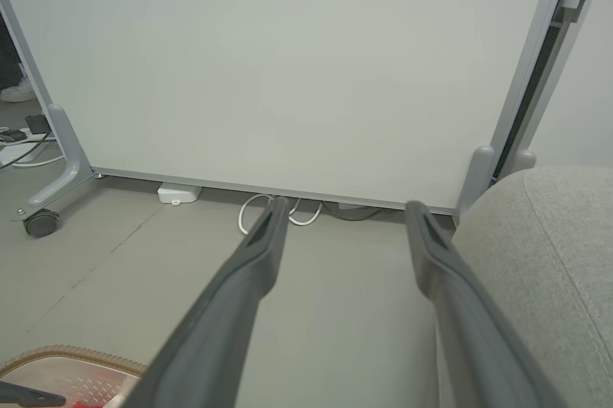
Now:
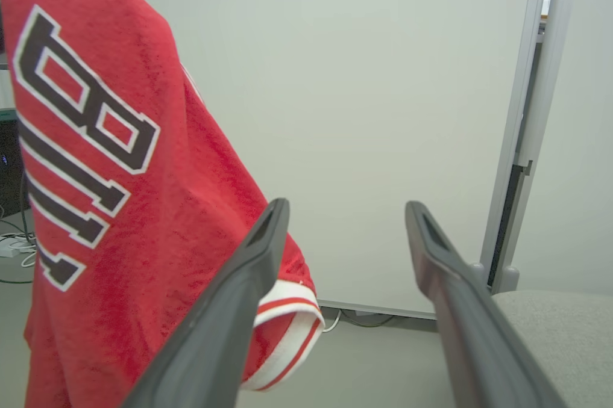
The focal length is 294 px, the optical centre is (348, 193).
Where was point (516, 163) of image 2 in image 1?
[560, 6]
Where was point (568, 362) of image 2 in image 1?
out of view
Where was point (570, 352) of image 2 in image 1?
out of view
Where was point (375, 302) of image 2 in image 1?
[361, 193]
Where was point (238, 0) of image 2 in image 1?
out of view
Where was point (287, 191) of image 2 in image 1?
[243, 46]
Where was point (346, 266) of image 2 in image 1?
[327, 150]
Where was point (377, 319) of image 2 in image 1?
[363, 213]
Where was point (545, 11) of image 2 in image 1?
out of view
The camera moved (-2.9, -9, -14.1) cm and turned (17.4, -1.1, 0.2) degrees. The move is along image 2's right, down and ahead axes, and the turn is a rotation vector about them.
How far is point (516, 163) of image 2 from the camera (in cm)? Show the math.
Match in image 1: (560, 6)
Lens distortion: too large to triangulate
Depth by eye ≈ 64.6 cm
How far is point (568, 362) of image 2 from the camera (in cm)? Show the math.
Match in image 1: out of view, so can't triangulate
Depth by eye ≈ 30.9 cm
